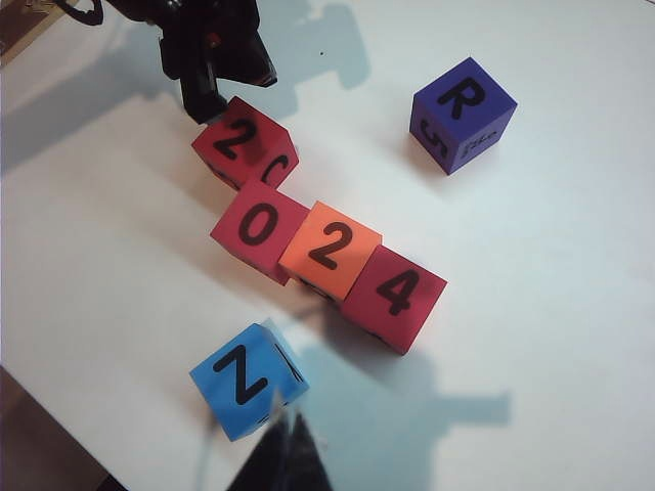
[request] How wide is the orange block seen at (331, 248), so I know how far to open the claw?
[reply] It's about 4.9 cm across.
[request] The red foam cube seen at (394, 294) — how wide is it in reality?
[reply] roughly 4.9 cm
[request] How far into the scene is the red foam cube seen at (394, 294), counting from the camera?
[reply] Somewhere near 29.2 cm.
